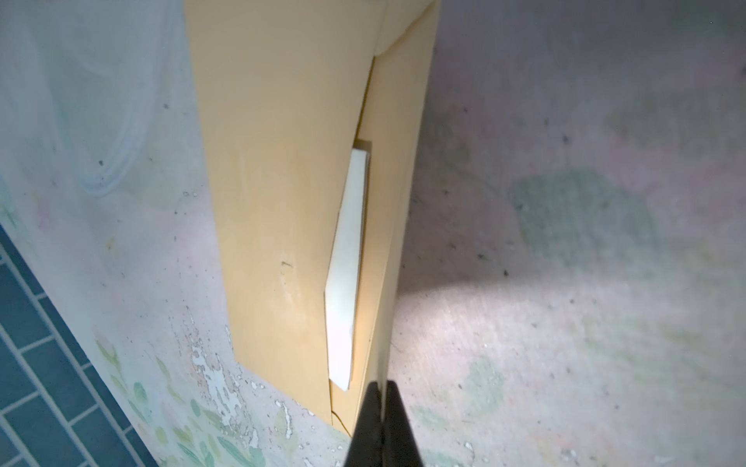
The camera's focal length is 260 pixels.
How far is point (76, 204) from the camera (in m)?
0.24
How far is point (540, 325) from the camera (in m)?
0.11
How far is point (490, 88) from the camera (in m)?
0.09
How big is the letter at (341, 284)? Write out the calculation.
Actual span: about 13.0 cm
Edge pixels: (333, 383), (354, 147)
Apparent span = sqrt((354 - 333)^2 + (383 - 147)^2) = 237 px
